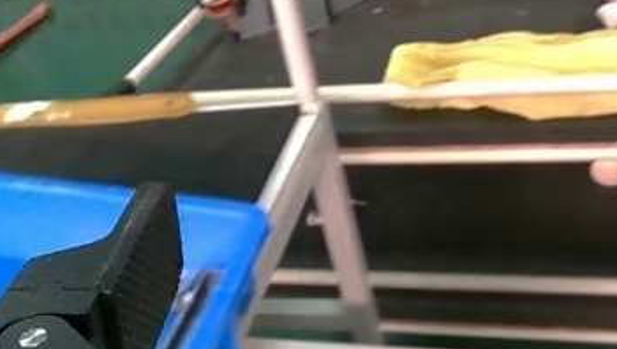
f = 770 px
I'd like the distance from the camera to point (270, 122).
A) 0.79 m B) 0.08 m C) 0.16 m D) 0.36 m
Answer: A)
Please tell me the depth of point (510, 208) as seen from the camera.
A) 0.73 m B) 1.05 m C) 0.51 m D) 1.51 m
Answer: D)
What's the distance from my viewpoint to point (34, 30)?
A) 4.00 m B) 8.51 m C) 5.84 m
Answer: A)
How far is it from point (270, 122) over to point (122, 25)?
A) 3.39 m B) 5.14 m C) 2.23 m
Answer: A)
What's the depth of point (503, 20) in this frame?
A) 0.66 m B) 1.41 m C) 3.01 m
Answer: B)
